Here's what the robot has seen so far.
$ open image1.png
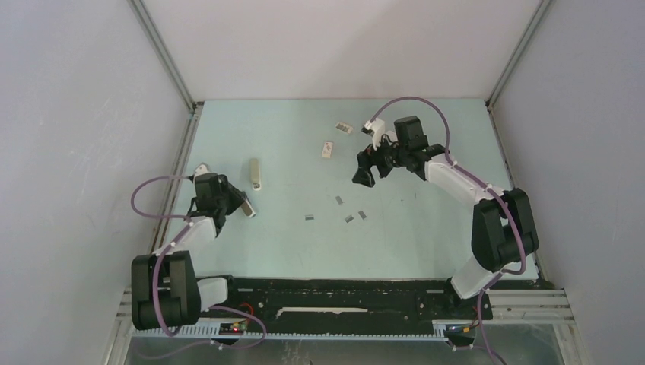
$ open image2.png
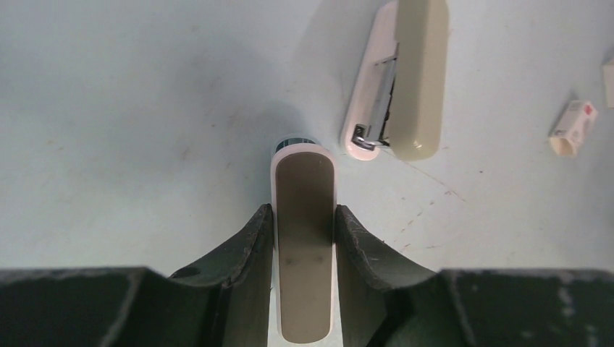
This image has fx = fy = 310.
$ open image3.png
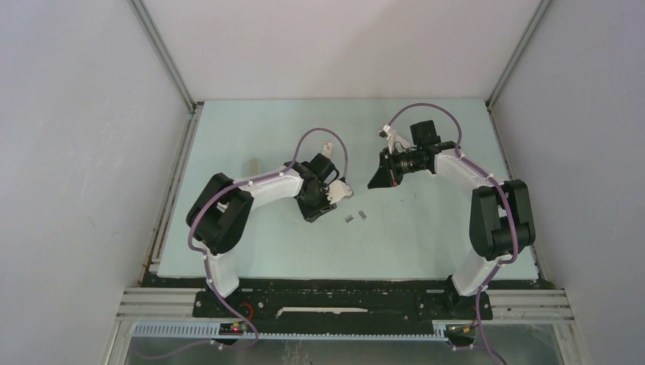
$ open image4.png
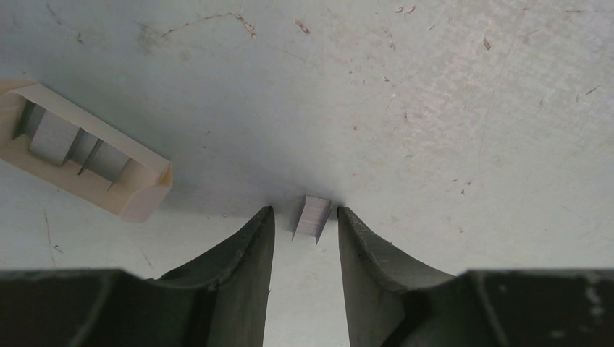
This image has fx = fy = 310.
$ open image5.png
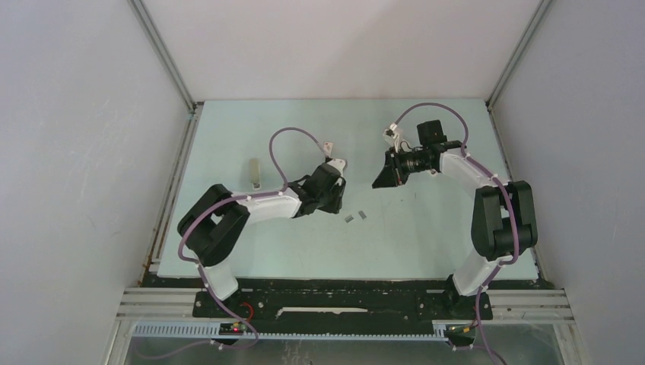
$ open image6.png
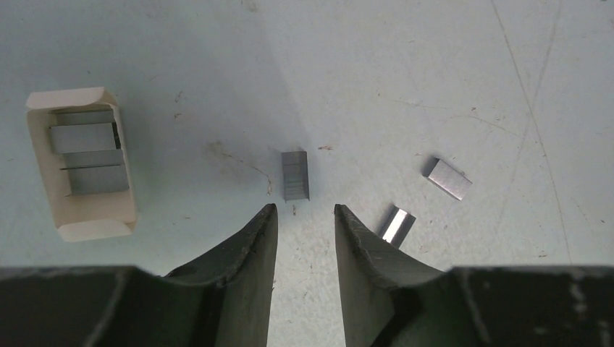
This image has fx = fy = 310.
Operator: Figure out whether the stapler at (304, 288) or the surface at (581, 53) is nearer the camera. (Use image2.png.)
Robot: The stapler at (304, 288), it seems.
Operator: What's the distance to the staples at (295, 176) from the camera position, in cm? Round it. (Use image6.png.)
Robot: Estimated at 17 cm.
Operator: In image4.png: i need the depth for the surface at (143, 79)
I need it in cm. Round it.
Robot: Around 11 cm.
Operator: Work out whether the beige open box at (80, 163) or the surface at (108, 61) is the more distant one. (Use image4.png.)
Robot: The beige open box at (80, 163) is the farther one.
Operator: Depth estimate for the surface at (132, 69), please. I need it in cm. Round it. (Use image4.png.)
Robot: Roughly 11 cm from the viewpoint.
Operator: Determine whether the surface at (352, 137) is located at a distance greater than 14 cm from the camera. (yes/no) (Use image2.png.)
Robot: Yes
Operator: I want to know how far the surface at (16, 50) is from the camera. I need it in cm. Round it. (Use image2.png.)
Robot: Approximately 13 cm.
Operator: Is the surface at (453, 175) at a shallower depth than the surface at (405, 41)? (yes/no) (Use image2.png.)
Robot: No
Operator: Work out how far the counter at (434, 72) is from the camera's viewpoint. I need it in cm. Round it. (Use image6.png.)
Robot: The camera is 17 cm from the counter at (434, 72).
